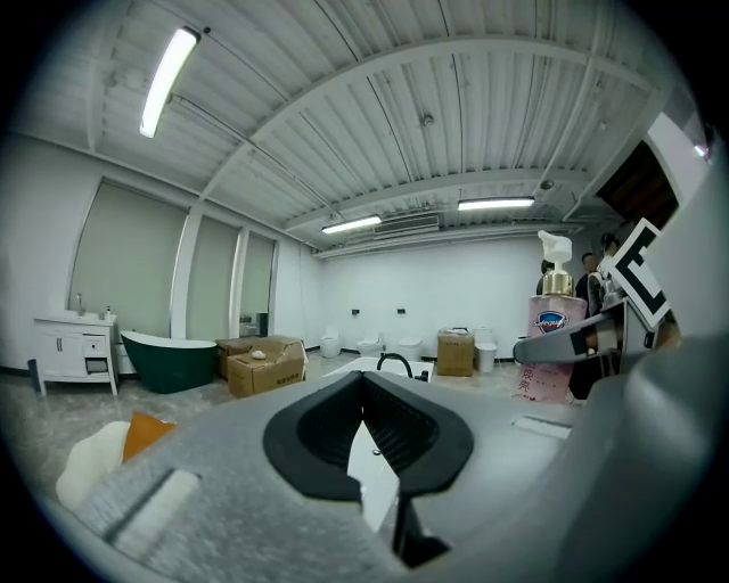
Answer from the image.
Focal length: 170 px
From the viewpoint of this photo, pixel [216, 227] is 8.0ft away.
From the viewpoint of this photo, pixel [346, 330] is 14.2ft away.
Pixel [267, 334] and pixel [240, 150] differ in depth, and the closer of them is pixel [240, 150].
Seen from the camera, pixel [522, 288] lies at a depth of 9.0ft.
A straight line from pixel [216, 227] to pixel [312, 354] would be 11.2ft long.
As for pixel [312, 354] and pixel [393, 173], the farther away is pixel [312, 354].
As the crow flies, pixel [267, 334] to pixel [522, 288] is 17.8ft.
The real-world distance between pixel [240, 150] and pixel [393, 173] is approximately 6.3ft.
